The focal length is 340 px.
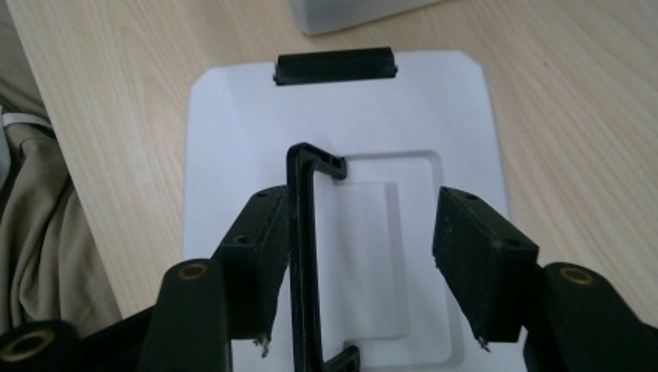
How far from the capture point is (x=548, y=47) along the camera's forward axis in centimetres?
22.3

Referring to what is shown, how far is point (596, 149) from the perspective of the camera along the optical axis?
0.687ft

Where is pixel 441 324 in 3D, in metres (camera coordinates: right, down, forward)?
(0.058, 0.071, 0.171)

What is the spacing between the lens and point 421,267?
17.6cm

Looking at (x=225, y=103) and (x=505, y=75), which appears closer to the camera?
(x=225, y=103)

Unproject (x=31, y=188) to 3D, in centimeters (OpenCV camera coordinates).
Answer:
(-25.7, 0.2, 29.0)

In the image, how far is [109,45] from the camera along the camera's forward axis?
231 mm

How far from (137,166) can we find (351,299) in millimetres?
157

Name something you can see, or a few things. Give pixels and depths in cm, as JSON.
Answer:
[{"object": "handle", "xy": [304, 256], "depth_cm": 12.2}, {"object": "trouser leg", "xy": [39, 233], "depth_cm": 29.0}]

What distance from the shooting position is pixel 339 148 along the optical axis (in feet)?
0.606

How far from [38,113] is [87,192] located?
18.8cm

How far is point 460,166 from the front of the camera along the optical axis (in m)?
0.181

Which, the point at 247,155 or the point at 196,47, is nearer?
the point at 247,155

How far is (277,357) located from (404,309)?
0.069 m

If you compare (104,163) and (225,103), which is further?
(104,163)

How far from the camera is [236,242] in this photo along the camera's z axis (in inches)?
2.83

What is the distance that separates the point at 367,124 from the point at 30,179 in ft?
0.988

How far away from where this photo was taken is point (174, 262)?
0.203m
